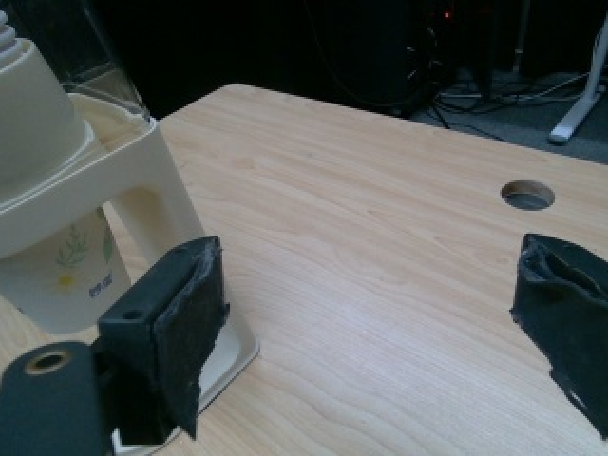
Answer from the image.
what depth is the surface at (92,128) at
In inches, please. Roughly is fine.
8 in.
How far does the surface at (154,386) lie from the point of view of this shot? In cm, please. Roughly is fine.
7 cm.
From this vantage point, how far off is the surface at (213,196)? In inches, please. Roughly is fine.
19 in.
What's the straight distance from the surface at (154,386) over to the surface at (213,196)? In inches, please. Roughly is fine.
17 in.
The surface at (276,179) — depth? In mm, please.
492 mm.
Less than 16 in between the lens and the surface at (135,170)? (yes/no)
Yes.
